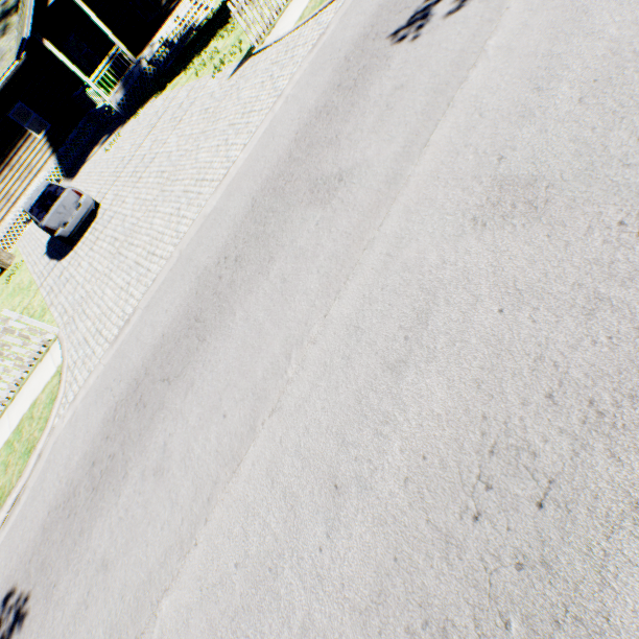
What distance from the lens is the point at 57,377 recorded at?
295 inches

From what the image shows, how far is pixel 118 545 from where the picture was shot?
428cm

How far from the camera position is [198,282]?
20.0 feet

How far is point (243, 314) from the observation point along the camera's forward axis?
4.96m

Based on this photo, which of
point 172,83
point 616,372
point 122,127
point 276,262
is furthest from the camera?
point 122,127

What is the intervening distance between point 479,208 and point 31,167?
2532cm

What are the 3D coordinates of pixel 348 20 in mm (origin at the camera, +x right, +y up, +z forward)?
(644, 6762, 7559)

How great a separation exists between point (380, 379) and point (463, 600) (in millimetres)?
1730

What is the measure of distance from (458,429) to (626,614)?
1.29 meters

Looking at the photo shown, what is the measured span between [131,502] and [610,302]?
579cm

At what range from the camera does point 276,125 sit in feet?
23.6

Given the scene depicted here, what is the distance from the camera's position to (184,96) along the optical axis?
1300 centimetres

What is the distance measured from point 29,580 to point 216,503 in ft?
12.9

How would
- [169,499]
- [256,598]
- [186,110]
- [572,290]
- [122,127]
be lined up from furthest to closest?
[122,127] > [186,110] > [169,499] > [256,598] > [572,290]

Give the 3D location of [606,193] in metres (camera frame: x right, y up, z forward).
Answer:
(2.51, 1.11, 2.97)

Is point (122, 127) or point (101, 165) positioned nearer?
point (101, 165)

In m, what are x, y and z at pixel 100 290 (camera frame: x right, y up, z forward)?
(-5.69, 0.75, 8.61)

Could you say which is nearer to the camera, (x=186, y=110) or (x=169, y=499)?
(x=169, y=499)

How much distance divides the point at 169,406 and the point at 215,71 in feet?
41.3

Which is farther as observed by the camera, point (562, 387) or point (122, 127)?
point (122, 127)

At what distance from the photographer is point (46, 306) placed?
1082 centimetres

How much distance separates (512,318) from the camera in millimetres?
2930

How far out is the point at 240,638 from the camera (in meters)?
2.98
